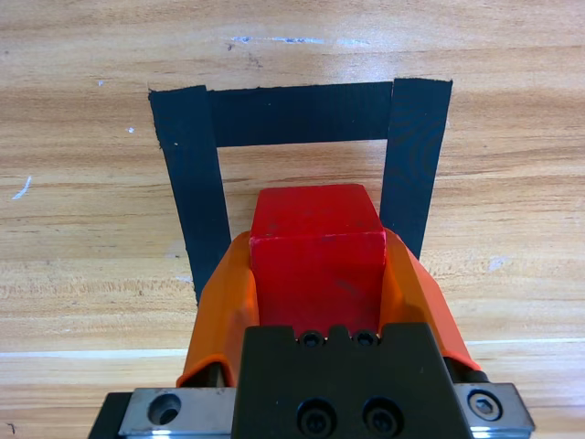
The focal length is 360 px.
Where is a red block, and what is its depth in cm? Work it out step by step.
Pixel: (317, 237)
Endpoints: (251, 263), (383, 257)
Size in pixels = √((383 − 251)² + (263 − 257)²) = 132 px
True size ≈ 3.9 cm
Distance = focal length × true size ÷ size in pixels = 360 × 3.9 ÷ 132 = 10.6 cm
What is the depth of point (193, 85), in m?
0.120
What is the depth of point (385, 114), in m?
0.125
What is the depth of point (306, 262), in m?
0.107
